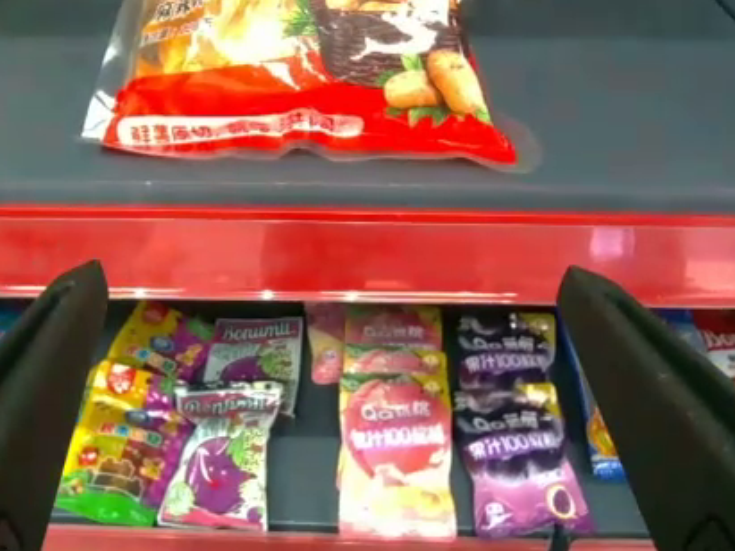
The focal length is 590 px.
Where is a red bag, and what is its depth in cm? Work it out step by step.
Location: (303, 68)
Endpoints: (104, 63), (476, 71)
Size in the image = √((476 − 104)² + (71 − 63)²) = 372 px
Physical size ≈ 15.9 cm
Depth = focal length × physical size ÷ size in the image = 590 × 15.9 ÷ 372 = 25.2 cm
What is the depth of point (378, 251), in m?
0.236
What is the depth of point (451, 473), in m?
0.588
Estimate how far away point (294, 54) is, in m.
0.232
